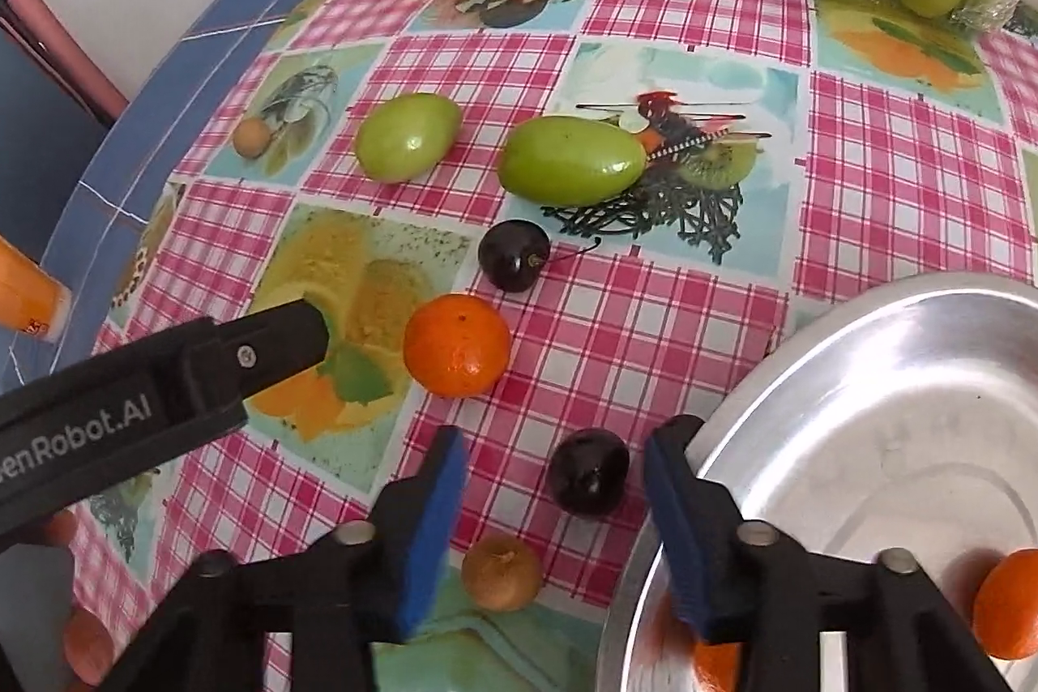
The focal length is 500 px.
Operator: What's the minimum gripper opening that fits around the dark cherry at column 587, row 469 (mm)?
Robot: approx. 23 millimetres
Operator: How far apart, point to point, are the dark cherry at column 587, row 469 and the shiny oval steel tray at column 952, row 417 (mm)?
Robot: approx. 136 millimetres
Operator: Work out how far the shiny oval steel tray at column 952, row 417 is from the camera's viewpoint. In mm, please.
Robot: approx. 134 millimetres
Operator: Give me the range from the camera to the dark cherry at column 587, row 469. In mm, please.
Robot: approx. 139 millimetres
